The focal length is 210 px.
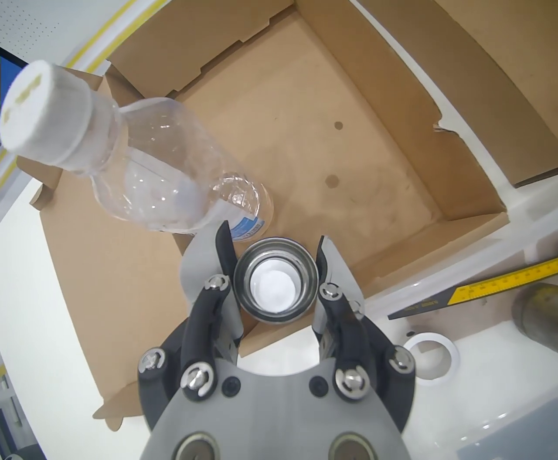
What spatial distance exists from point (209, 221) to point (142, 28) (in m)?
0.230

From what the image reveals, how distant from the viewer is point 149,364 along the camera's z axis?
6.9 cm

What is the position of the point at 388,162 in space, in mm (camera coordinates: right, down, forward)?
(108, -73, 195)

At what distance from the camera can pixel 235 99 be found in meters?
0.234

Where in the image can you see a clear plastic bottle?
(165, 173)

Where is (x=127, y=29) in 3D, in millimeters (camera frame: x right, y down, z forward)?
(-1059, -1507, 1349)

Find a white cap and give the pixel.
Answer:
(45, 111)

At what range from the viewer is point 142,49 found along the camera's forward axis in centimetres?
20.0

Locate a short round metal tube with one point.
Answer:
(250, 272)

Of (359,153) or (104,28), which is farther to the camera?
(104,28)

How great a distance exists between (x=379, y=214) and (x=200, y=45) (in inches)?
10.33

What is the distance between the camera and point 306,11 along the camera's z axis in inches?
7.98

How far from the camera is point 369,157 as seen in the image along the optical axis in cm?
19.9

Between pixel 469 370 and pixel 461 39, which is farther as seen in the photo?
pixel 469 370

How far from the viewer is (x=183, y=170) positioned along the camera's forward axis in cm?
8.9

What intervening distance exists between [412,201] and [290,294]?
16.1 centimetres

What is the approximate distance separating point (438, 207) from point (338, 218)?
8.9 centimetres

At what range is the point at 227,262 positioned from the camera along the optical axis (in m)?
0.112

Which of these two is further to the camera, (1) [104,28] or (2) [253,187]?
(1) [104,28]

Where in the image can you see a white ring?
[432, 355]

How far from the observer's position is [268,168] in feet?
0.732
